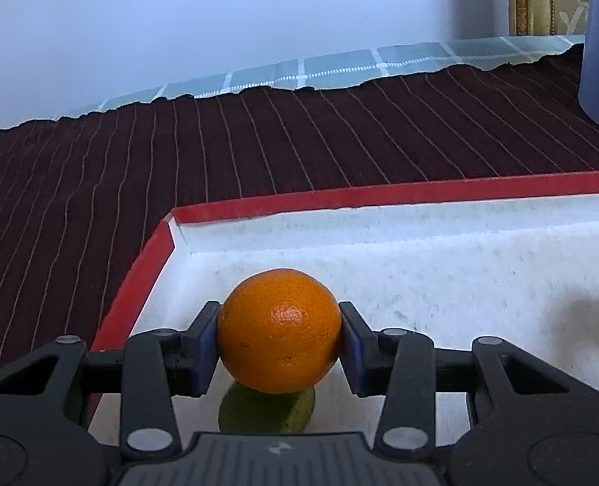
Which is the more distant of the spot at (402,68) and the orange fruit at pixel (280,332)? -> the spot at (402,68)
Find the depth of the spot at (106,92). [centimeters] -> 82.2 cm
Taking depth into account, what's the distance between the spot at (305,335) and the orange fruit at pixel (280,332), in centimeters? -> 0.7 cm
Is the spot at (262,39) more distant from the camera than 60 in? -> no
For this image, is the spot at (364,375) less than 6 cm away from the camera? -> no
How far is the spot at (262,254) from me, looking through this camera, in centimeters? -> 25.1 cm
